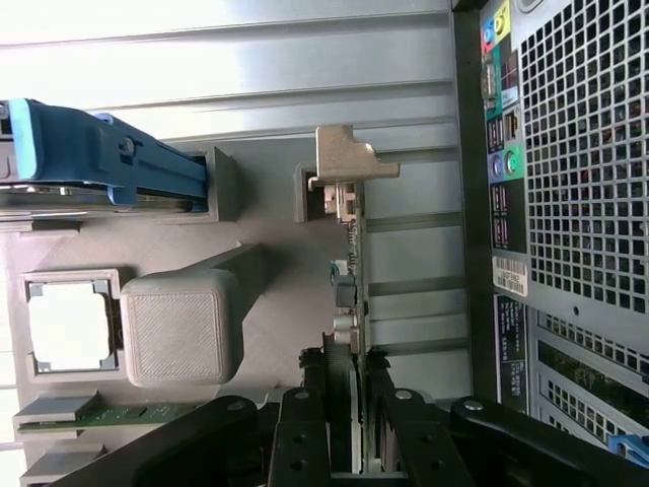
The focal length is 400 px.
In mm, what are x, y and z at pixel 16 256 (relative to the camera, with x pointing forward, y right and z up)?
(237, -184, -5)

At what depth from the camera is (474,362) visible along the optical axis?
0.239 metres

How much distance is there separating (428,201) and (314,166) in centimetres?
8.3

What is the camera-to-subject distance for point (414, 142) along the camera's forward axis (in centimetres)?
24.2

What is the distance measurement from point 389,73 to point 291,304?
15.1 cm

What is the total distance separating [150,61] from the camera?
0.775 ft

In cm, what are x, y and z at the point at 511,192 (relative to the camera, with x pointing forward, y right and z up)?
(20.2, 9.6, 2.9)

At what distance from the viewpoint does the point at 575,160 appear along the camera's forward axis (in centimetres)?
15.5

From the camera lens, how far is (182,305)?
0.330 feet

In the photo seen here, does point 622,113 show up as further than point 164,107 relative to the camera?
No

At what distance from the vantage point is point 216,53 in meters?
0.236

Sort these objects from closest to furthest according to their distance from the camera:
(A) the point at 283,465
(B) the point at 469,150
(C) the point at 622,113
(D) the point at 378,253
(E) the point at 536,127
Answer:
1. (A) the point at 283,465
2. (C) the point at 622,113
3. (E) the point at 536,127
4. (B) the point at 469,150
5. (D) the point at 378,253

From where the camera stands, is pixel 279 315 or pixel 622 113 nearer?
pixel 622 113

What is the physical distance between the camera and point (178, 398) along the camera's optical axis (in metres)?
0.246

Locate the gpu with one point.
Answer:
(347, 254)

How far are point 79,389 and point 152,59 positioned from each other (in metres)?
0.204

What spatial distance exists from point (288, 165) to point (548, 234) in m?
0.142

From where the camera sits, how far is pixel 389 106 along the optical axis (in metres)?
0.240
